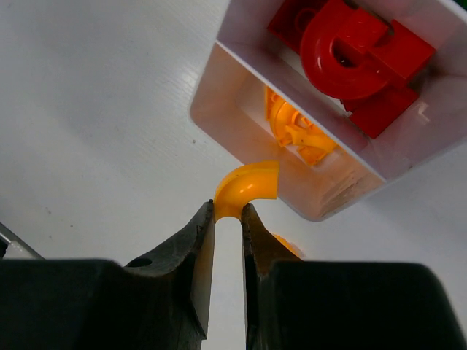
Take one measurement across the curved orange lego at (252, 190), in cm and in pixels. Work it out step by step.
Actual size ≈ 3.0 cm
Endpoints: (215, 193), (277, 188)
Size in the image = √((277 - 215)² + (193 - 188)²) = 62 px
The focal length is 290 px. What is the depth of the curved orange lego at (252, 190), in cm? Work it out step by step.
Distance from the camera = focal length · actual size / size in the image = 290 · 3.0 / 62 = 14.0 cm
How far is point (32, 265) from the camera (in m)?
0.033
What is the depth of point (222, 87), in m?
0.168
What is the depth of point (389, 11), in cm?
11.7
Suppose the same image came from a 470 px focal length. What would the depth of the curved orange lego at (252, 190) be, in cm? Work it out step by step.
Distance from the camera = focal length · actual size / size in the image = 470 · 3.0 / 62 = 22.7 cm
